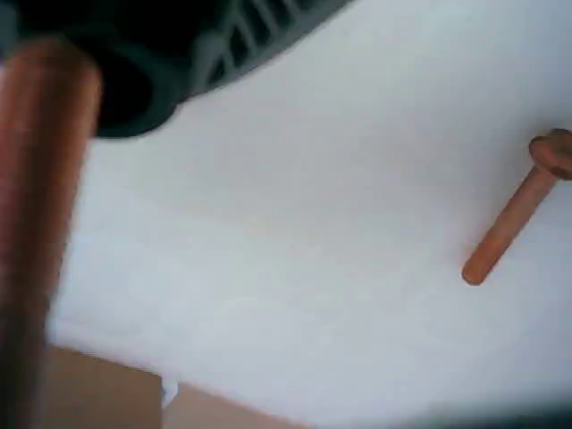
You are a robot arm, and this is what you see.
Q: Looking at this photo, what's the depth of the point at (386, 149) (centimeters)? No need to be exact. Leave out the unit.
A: 18
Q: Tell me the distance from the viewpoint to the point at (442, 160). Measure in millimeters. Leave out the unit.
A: 132
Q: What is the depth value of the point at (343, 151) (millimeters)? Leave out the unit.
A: 130
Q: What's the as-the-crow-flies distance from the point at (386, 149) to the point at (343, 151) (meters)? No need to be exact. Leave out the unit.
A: 0.06
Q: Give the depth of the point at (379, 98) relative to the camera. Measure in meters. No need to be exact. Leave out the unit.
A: 0.17
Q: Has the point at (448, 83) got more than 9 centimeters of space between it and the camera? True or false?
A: true
